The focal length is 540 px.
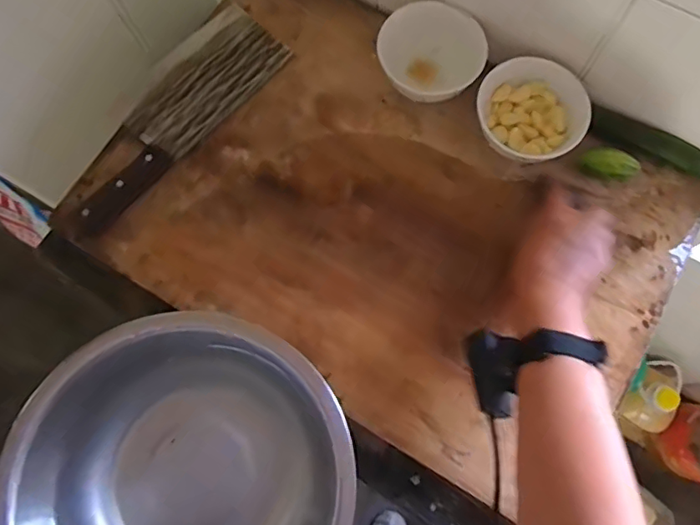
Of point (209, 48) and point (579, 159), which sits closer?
point (579, 159)

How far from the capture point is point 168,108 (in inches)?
22.58

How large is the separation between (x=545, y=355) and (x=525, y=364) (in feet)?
0.059

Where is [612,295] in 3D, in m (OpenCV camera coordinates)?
(0.258, 0.032, 0.517)

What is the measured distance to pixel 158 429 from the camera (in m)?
0.530

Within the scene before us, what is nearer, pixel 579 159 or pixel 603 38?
pixel 603 38

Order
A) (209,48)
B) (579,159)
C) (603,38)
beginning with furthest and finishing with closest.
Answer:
(209,48) → (579,159) → (603,38)

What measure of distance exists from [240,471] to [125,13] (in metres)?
0.585

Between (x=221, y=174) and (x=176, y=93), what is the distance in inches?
3.98

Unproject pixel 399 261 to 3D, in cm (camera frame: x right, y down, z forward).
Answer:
(5.1, -0.2, 53.9)

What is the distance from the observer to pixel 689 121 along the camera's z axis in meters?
0.547

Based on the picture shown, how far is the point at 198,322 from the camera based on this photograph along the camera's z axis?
0.497m

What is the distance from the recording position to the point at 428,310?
52.6 centimetres

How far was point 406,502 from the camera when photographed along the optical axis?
0.544 meters

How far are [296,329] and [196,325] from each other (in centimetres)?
9.4

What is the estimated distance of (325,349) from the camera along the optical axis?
52.6 cm

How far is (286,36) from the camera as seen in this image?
0.598 m

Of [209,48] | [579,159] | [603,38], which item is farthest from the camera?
[209,48]

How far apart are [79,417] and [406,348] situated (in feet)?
1.004

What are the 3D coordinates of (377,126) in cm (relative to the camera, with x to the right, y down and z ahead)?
(3.0, -14.8, 57.5)

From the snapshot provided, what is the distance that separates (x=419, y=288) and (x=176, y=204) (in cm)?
26.8

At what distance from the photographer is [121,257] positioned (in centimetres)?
55.6
